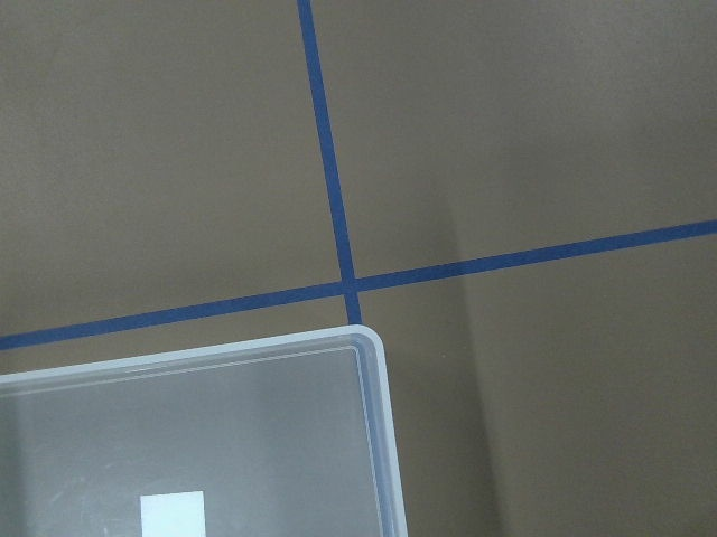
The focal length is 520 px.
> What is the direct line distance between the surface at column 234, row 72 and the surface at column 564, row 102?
My estimate is 25.2 centimeters.
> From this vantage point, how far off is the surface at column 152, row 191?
39.2 centimeters or so.
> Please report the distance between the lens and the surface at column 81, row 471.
It's 37.4 centimeters away.
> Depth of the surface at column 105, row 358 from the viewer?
The surface at column 105, row 358 sits about 38.2 centimeters away.
